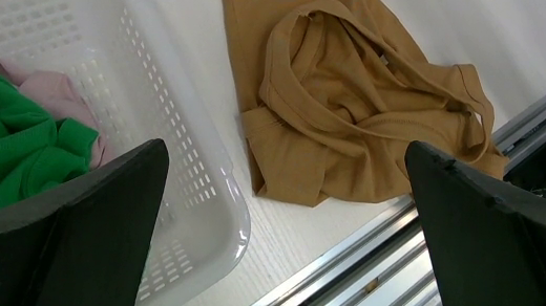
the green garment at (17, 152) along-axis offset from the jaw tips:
2.2 inches
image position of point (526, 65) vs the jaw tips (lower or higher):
higher
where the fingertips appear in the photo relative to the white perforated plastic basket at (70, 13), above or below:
below
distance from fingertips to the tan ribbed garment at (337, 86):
11.5 inches
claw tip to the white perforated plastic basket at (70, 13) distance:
11.0 inches
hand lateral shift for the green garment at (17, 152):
6.8 inches left
